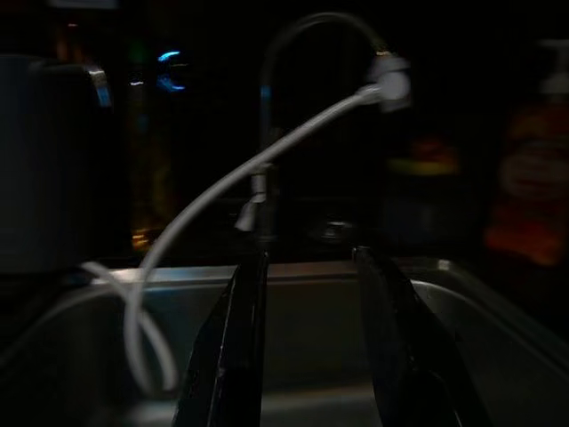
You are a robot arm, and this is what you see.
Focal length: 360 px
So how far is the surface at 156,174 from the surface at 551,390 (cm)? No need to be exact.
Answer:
49cm.
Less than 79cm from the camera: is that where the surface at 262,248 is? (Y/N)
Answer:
Y.
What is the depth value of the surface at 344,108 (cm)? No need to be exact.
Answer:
40cm.
